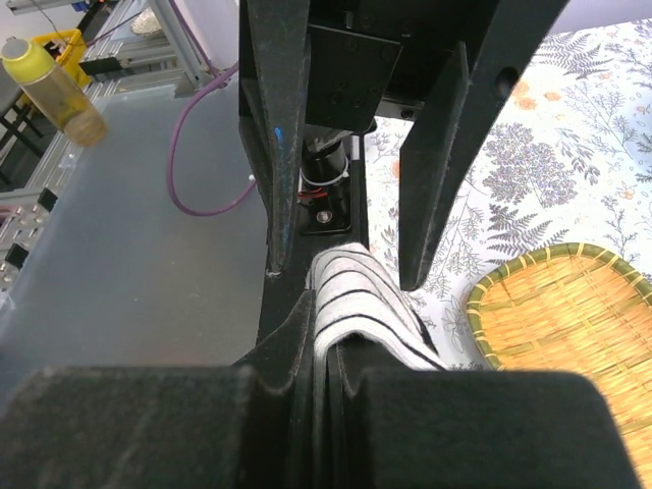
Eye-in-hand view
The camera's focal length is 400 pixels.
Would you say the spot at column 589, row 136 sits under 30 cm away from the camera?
nope
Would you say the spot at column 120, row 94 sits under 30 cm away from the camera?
nope
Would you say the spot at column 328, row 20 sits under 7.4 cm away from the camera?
nope
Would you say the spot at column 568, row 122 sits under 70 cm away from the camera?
yep
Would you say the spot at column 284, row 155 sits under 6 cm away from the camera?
nope
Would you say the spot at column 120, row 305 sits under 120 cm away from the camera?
yep
